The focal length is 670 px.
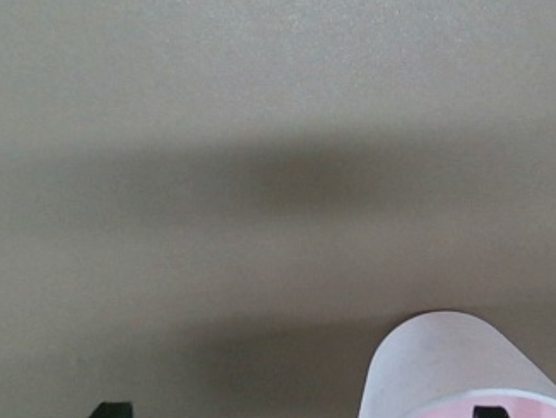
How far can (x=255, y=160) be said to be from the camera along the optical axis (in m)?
0.236

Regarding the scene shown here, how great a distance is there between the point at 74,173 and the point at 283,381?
0.107 meters

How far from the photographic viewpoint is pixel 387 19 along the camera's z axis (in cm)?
22.3

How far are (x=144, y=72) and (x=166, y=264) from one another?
0.069 meters

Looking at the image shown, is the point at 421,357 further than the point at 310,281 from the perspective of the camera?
No

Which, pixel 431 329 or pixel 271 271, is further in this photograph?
pixel 271 271

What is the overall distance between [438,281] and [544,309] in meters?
0.042

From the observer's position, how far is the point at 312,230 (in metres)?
0.240

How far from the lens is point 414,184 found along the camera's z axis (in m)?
0.234

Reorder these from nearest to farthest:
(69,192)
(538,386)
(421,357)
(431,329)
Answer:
(538,386) → (421,357) → (431,329) → (69,192)

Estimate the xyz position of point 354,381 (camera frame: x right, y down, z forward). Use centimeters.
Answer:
(2.9, 6.4, 25.1)

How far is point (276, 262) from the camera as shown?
0.244m

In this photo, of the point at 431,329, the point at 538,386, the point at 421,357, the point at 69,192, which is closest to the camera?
the point at 538,386

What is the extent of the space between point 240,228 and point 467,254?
0.083 metres

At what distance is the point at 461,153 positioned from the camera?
0.756 ft

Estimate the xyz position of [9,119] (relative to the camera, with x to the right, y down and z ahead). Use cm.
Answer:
(-9.3, -3.2, 24.0)

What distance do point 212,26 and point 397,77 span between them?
66 millimetres

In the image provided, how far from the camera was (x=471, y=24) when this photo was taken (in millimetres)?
221

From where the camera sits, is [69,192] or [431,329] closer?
[431,329]

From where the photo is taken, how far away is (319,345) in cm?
24.9

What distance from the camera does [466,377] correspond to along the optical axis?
0.557ft

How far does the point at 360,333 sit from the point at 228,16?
0.123m

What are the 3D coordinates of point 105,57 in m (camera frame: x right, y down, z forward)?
(-0.059, -0.052, 0.233)
